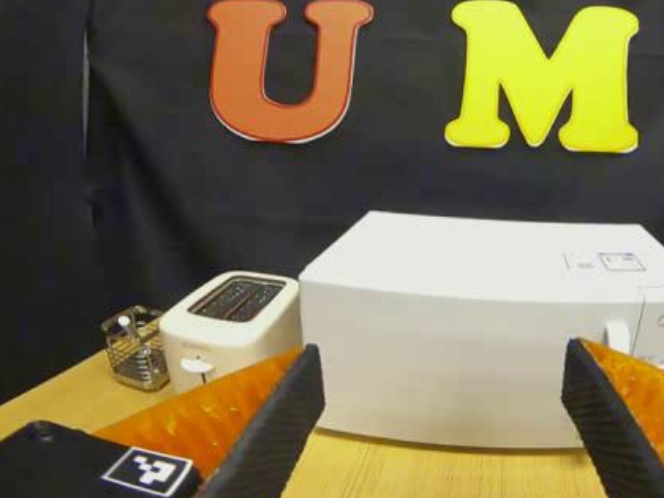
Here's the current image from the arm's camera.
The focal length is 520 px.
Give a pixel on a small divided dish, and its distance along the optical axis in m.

I can't tell, because I don't see any small divided dish.

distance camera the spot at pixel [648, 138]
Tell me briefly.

Maybe 0.720 meters.

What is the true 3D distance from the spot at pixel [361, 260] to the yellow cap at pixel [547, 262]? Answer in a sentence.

No yellow cap in view, so I can't say.

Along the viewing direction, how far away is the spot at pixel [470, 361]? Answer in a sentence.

The camera is 0.464 meters from the spot at pixel [470, 361].

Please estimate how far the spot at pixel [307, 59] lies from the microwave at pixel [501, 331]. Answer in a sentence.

It's about 0.649 meters.

